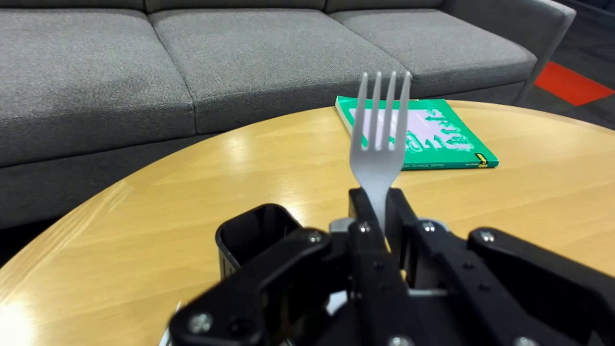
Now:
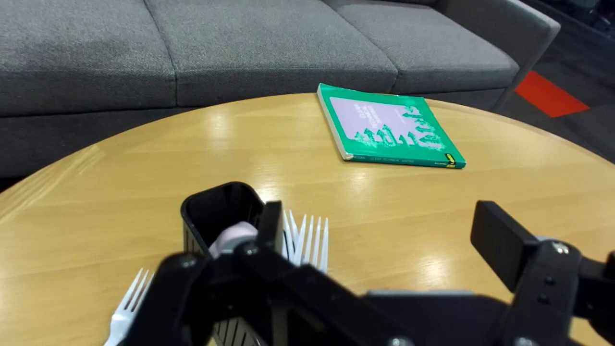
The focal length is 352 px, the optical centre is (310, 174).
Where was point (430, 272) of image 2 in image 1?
hidden
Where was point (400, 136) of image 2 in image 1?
[426, 141]
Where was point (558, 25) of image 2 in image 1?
[573, 11]
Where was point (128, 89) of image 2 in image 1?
[149, 122]
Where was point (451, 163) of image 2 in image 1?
[483, 163]
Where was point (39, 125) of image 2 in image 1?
[68, 166]
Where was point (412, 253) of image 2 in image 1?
hidden
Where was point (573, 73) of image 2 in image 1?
[593, 58]
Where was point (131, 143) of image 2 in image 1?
[158, 175]
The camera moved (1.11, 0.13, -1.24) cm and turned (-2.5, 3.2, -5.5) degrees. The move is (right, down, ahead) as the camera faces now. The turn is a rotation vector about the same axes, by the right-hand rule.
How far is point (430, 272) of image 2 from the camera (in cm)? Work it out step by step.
Match in image 1: hidden, so can't triangulate
Estimated depth ≈ 45.7 cm
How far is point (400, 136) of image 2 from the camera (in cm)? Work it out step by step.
Match in image 1: (426, 141)
Lens distortion: small
Without the rotation = (426, 141) rotated by (2.5, -3.2, 5.5) degrees = (408, 136)
Disparity in x = 408 − 400 = 8 px, too small to triangulate
Estimated depth ≈ 64.6 cm
